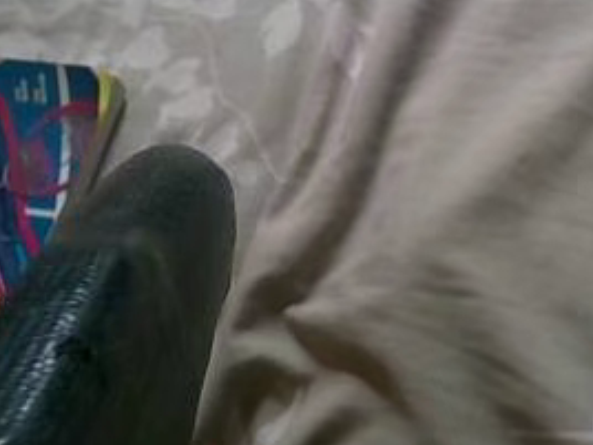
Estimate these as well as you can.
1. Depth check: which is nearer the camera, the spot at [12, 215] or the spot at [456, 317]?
The spot at [456, 317]
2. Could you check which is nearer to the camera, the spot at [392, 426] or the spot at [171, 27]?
The spot at [392, 426]
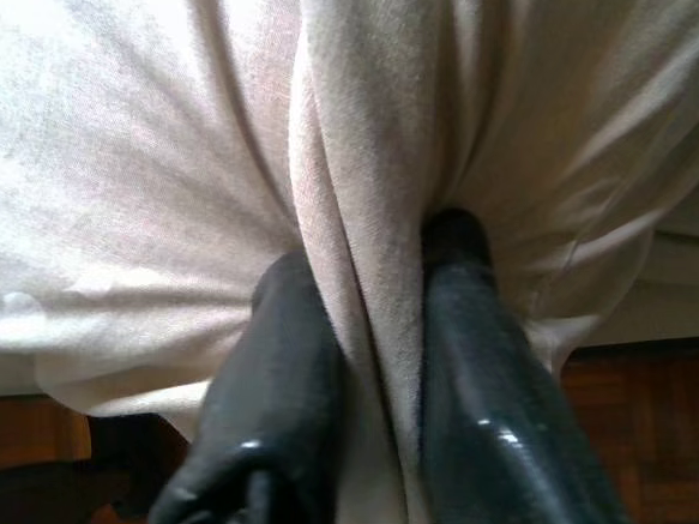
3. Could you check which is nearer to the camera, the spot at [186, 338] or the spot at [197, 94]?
The spot at [197, 94]
